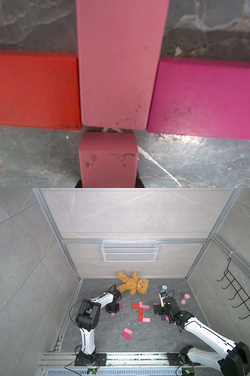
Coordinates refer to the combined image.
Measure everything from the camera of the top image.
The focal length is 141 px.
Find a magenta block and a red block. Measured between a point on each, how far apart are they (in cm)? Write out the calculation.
Magenta block: at (225, 100), depth ~ 5.3 cm
Red block: at (5, 88), depth ~ 5.6 cm
Difference across the image ~ 8.6 cm
Depth difference = 5.6 - 5.3 = 0.3 cm
Total distance = sqrt(difference across the image**2 + depth difference**2) = sqrt(8.6**2 + 0.3**2) = 8.6 cm
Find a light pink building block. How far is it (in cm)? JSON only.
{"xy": [107, 167], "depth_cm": 6.9}
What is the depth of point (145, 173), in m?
0.09
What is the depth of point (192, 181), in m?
0.09
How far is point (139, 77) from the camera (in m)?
0.05
